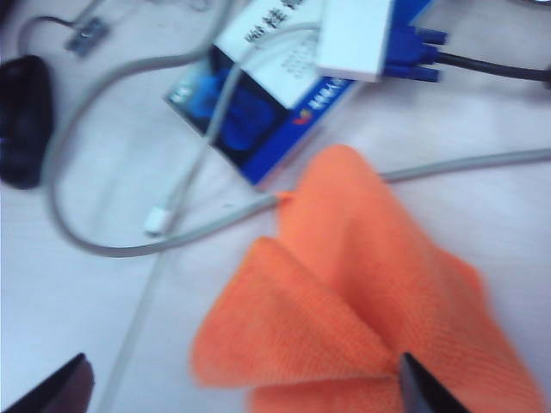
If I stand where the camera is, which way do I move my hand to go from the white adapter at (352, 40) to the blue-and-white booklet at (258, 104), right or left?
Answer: left
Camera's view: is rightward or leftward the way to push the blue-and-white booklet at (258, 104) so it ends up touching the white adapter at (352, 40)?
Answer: rightward
